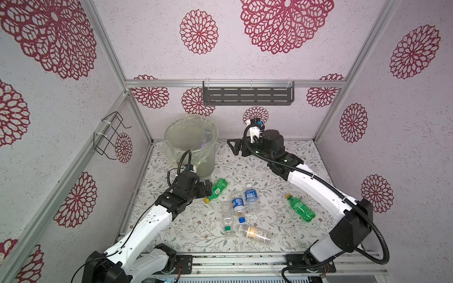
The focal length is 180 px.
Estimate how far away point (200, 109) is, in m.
1.094
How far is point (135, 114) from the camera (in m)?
1.065
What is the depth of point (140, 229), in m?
0.473
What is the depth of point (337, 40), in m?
0.809
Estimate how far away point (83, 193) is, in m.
0.700
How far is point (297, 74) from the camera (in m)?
0.927
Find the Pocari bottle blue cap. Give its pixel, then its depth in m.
(237, 201), 0.880 m
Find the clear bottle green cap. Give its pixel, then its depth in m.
(227, 205), 0.882 m
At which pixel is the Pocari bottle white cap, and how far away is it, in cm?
(251, 205), 93.4 cm
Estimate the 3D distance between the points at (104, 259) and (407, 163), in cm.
102.2
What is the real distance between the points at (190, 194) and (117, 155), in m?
0.531
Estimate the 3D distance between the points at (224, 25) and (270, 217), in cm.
91.6
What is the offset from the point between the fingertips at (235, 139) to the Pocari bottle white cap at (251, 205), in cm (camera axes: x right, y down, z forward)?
9.7, 33.5, 17.8
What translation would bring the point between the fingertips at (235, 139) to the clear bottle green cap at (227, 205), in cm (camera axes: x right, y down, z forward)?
-3.2, 32.0, 12.6
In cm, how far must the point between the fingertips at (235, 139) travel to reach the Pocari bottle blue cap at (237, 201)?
32.4
